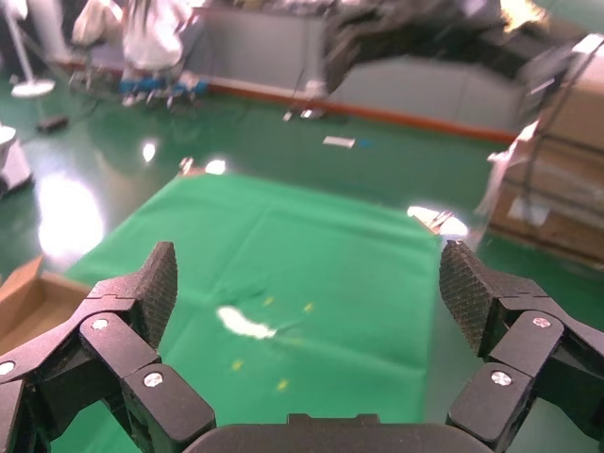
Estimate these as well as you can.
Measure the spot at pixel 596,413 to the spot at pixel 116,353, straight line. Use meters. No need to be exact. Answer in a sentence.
In the real scene, the spot at pixel 596,413 and the spot at pixel 116,353 are separated by 0.11m, point to point.
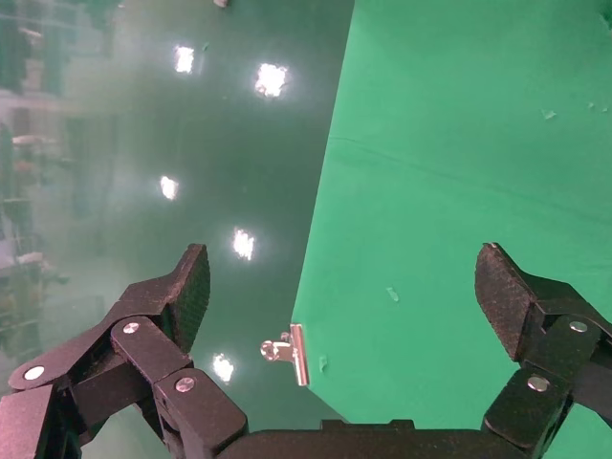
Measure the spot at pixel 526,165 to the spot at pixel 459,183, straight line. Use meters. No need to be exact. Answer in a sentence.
In the real scene, the spot at pixel 526,165 and the spot at pixel 459,183 are separated by 0.05m, point to point.
